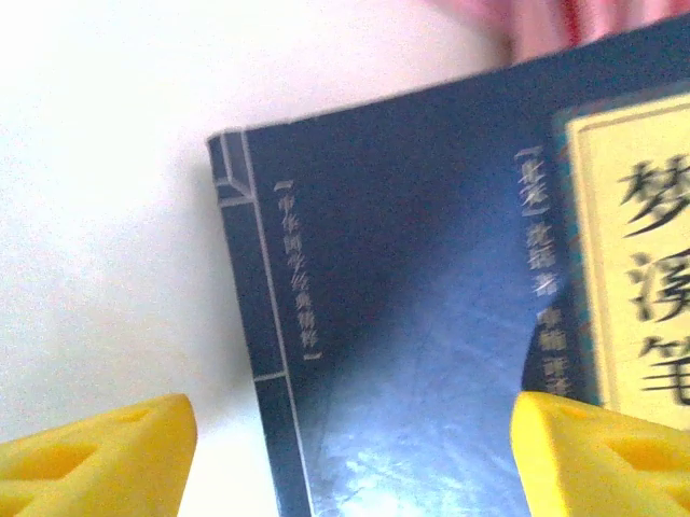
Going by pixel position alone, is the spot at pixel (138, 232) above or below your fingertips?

Above

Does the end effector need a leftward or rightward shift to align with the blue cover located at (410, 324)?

Right

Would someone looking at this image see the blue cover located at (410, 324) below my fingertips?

No

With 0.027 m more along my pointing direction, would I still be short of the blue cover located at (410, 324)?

No

